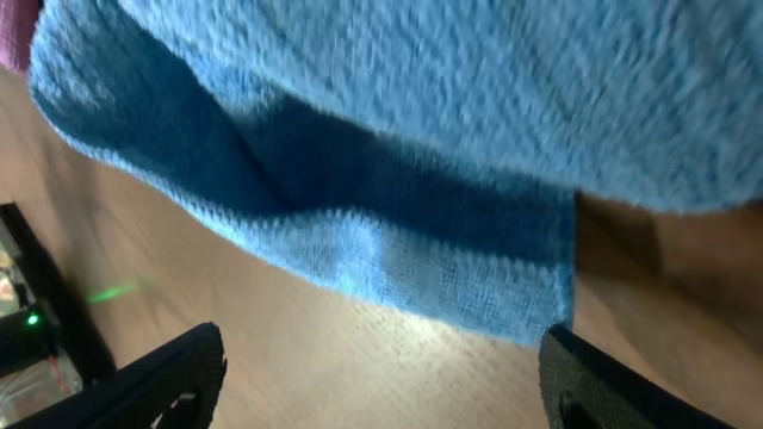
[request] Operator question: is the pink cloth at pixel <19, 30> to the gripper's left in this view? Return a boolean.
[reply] true
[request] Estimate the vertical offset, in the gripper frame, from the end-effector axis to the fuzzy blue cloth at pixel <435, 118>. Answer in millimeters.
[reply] 56 mm up
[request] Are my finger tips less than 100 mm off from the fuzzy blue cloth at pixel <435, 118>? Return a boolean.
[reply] true
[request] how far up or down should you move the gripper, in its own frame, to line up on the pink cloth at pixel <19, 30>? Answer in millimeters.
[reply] 76 mm up
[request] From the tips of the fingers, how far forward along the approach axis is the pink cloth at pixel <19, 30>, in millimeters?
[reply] 257 mm
